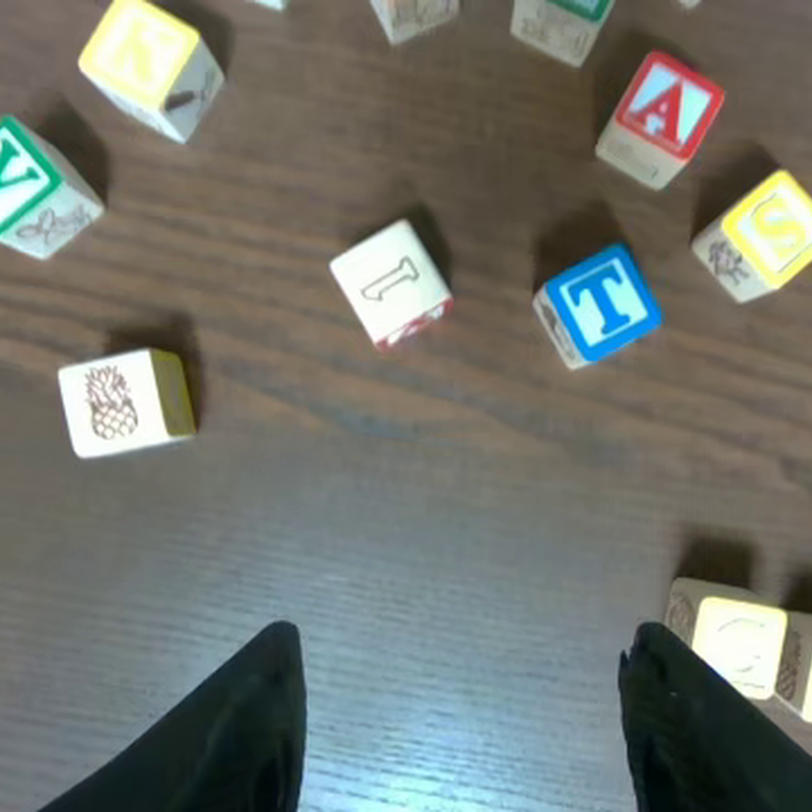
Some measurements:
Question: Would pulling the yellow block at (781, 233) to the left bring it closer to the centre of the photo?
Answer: Yes.

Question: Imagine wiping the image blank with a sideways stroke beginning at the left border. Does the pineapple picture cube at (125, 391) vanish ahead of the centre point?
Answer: Yes.

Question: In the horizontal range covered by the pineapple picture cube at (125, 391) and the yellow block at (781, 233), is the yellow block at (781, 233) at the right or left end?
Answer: Right.

